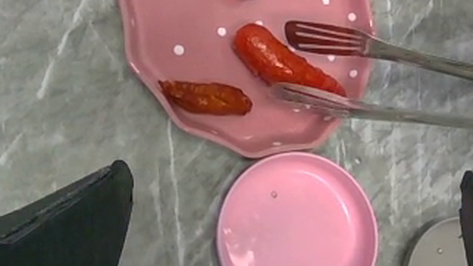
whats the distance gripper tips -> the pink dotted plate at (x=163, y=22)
10.1 inches
